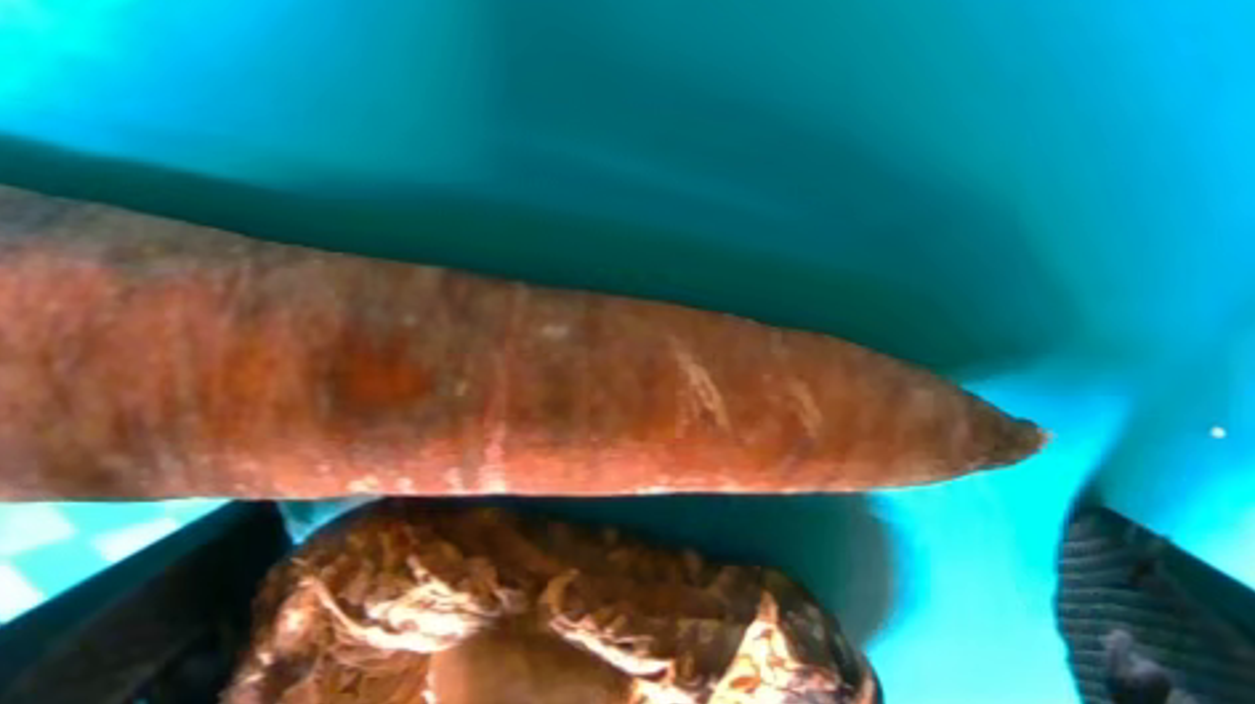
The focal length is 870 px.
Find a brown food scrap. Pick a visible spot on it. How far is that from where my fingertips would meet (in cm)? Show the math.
Where the fingertips would meet: pixel (670, 544), depth ≈ 9.5 cm
Brown food scrap: pixel (453, 609), depth ≈ 7.4 cm
Forward = object depth - fingertip depth = 7.4 - 9.5 = -2.1 cm
Right of the fingertips ≈ -1.9 cm
Down from the fingertips ≈ -0.2 cm
Straight-line distance = √(forward² + right² + down²) = √((-2.1)² + (-1.9)² + (-0.2)²) = 2.8 cm
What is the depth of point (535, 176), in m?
0.076
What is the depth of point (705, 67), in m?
0.070
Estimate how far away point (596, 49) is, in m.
0.070
